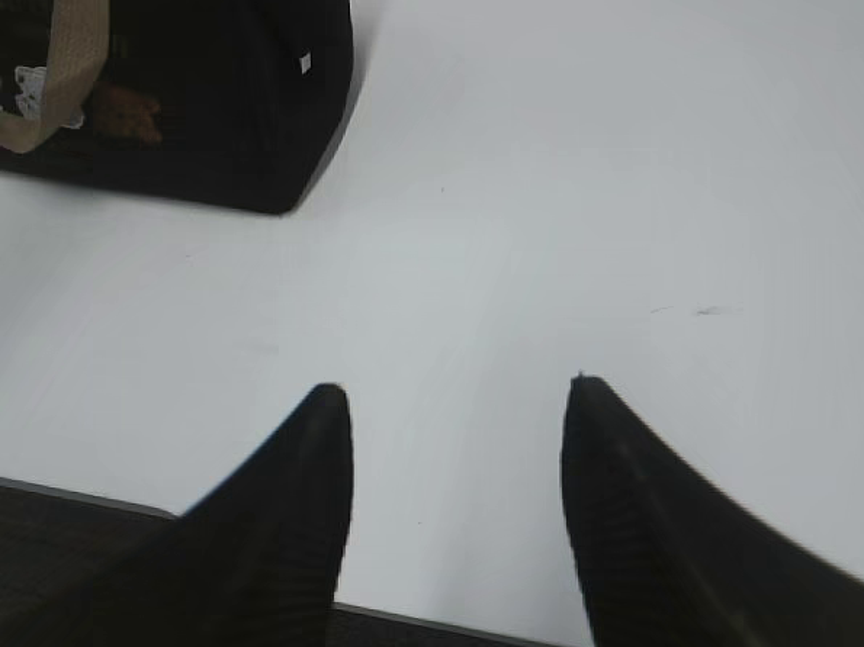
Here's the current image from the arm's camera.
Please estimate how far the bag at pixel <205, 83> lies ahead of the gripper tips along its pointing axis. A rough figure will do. About 31cm.
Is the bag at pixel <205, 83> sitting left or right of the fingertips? Left.
